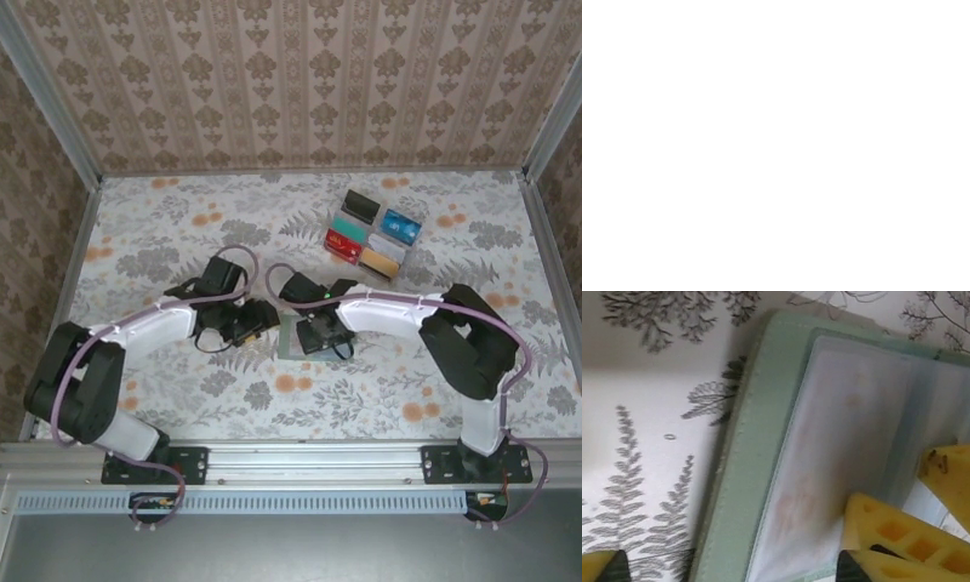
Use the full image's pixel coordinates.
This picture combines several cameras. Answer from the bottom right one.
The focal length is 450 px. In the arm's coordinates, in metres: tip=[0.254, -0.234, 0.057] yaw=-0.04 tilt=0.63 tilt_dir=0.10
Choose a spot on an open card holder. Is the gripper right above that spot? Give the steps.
Open card holder: at (750, 498)
Spot straight below the gripper: (642, 485)
Offset right in the image ≈ 0.034 m
Offset up in the image ≈ -0.016 m
Image right, in the arm's axes = (cos(yaw), sin(yaw)) = (cos(-0.04), sin(-0.04)) = (0.999, -0.040)
Image up, in the arm's axes = (-sin(yaw), cos(yaw)) = (0.040, 0.999)
Move = offset right × image right + offset up × image up = 0.034 × (0.999, -0.040) + (-0.016) × (0.040, 0.999) = (0.033, -0.017) m
New position = tip + move = (0.254, -0.234) + (0.033, -0.017) = (0.287, -0.251) m
Distance to move = √(0.033² + (-0.017)²) = 0.037 m
Lined up (within 0.02 m)? 0.037 ≥ 0.02, so no
